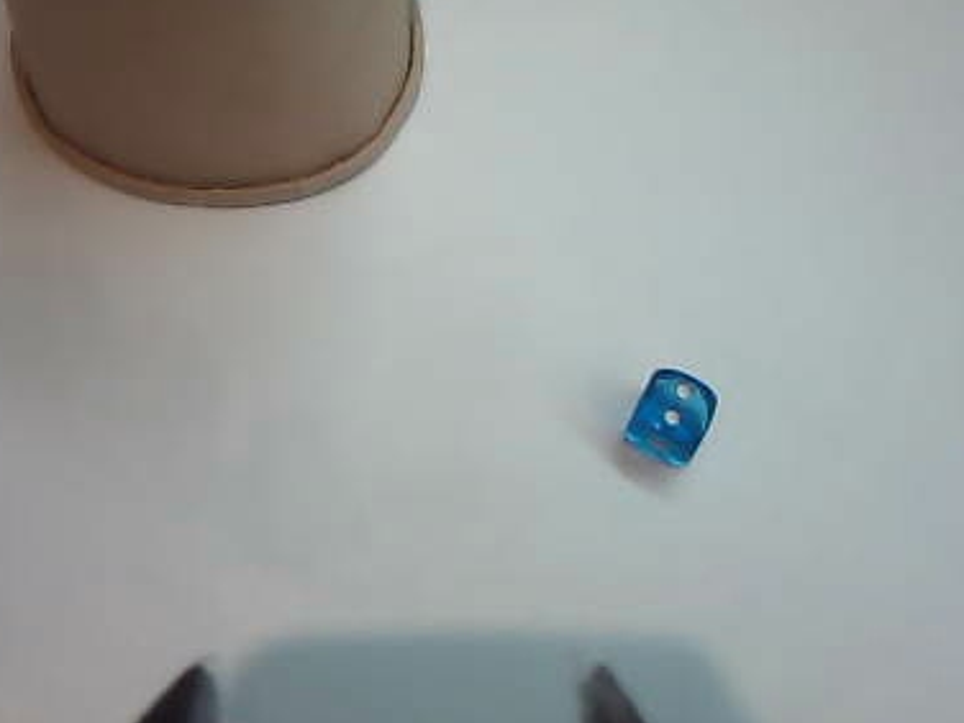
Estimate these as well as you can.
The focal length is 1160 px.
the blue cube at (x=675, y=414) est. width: 0.011 m
